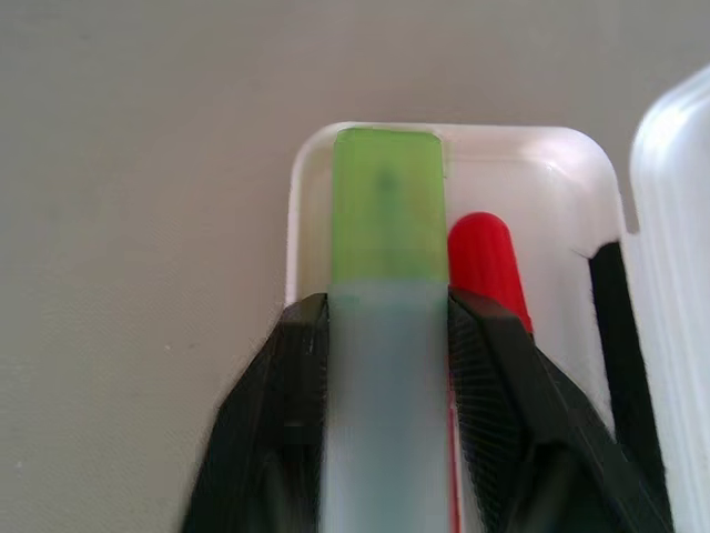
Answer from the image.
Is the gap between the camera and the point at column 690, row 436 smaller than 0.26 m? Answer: yes
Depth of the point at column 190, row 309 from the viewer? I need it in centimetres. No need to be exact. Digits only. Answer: 12
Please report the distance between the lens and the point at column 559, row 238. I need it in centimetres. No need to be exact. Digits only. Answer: 13
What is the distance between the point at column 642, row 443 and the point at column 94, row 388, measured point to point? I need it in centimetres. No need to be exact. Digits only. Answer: 14
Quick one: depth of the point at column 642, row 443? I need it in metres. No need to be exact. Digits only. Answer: 0.11
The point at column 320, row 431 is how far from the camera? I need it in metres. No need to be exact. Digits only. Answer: 0.06
